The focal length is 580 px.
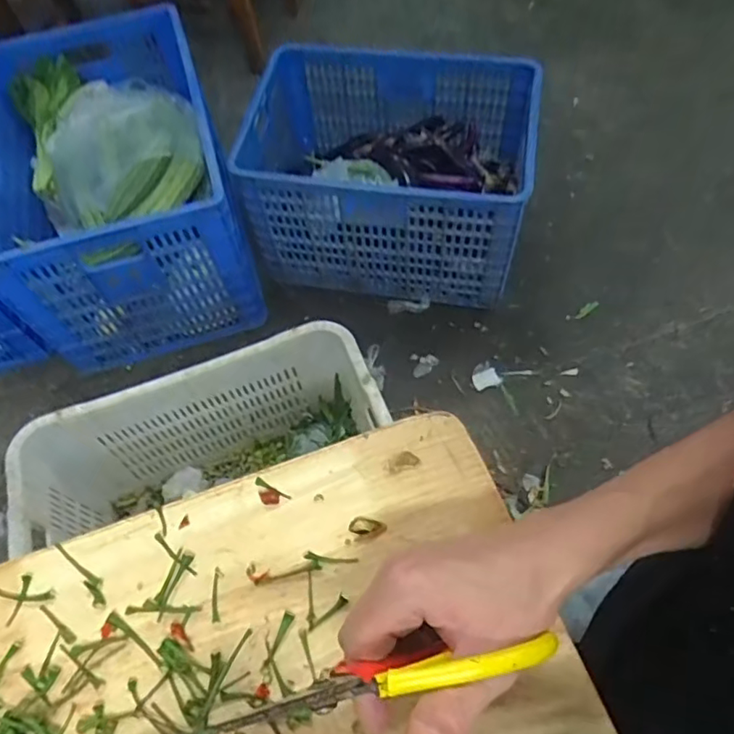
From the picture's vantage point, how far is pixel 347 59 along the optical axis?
1317mm

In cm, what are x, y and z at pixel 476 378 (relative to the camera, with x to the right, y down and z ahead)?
(24.5, 2.5, 130.0)

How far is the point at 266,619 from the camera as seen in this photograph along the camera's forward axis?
0.381m

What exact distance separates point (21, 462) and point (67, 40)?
1.078 metres

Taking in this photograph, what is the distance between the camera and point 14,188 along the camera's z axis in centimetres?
126.8

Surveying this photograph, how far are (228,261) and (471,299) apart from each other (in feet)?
1.838

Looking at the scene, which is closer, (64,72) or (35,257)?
(35,257)

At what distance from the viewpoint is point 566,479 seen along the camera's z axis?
115.6 centimetres

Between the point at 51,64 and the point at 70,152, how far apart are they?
0.272m

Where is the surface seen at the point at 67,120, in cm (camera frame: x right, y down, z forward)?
(-66.2, -54.6, 128.8)

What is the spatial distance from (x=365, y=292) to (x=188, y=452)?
1.847ft

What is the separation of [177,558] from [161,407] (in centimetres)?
69.6

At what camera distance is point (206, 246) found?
1.144 m

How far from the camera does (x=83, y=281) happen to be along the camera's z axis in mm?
1121

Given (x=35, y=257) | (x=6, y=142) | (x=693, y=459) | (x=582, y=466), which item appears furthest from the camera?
(x=6, y=142)

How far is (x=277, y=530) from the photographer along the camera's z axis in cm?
40.9

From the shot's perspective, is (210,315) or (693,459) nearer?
(693,459)

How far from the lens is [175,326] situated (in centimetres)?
132.9

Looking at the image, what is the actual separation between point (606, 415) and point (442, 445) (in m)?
0.918

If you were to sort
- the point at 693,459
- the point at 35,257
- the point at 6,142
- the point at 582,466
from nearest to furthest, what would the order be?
the point at 693,459 < the point at 35,257 < the point at 582,466 < the point at 6,142

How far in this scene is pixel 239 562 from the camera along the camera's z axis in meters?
0.400

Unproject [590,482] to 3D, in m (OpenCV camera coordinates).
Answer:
(0.443, 0.229, 1.154)

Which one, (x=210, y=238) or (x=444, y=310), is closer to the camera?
(x=210, y=238)
